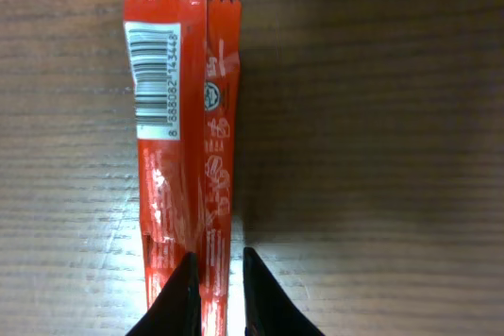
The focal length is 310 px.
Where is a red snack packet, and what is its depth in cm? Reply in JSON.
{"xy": [182, 47], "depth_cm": 8.5}
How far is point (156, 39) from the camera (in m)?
0.08
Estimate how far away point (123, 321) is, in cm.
11.5
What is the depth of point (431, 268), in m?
0.10
